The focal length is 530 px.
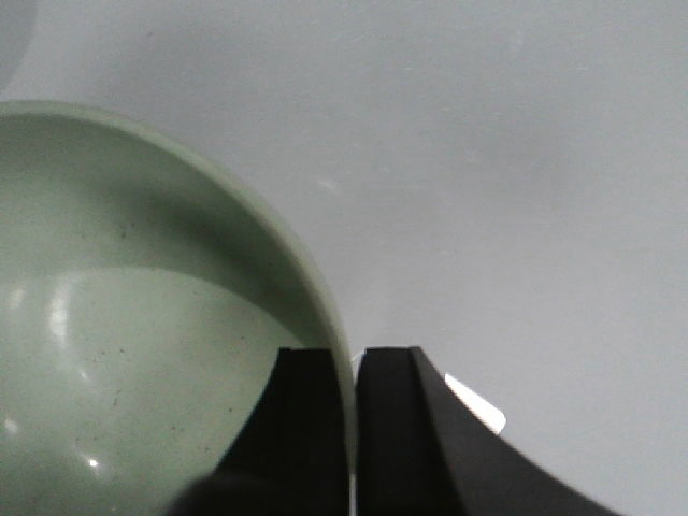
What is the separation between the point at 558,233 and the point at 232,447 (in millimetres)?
165

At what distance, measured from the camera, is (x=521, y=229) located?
209 mm

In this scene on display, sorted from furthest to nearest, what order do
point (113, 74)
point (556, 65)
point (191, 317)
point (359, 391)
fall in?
1. point (113, 74)
2. point (556, 65)
3. point (191, 317)
4. point (359, 391)

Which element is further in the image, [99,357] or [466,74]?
[466,74]

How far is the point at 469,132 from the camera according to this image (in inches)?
8.21

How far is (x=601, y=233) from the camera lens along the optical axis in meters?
0.20

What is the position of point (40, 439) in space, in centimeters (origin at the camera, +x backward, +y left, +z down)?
(-15.9, 8.9, 5.7)

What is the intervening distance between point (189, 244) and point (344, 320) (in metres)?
0.08

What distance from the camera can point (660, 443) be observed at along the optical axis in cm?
20.8

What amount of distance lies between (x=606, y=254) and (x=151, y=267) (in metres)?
0.17

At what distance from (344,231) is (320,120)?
4.6cm

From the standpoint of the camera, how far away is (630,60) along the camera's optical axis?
20.0cm

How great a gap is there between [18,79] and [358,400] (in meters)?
0.22

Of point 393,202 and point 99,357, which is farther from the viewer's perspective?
point 393,202

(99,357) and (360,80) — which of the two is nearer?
(99,357)

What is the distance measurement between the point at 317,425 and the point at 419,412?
19 millimetres

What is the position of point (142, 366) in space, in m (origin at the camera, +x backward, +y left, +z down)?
(-0.163, 0.061, 0.037)

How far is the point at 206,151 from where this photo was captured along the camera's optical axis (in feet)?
0.72

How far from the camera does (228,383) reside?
162 millimetres

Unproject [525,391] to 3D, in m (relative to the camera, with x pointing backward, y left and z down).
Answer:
(-0.213, -0.074, 0.058)

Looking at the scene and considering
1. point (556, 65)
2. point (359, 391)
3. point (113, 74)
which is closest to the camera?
point (359, 391)

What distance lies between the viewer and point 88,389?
163 mm

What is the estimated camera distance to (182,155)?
217mm
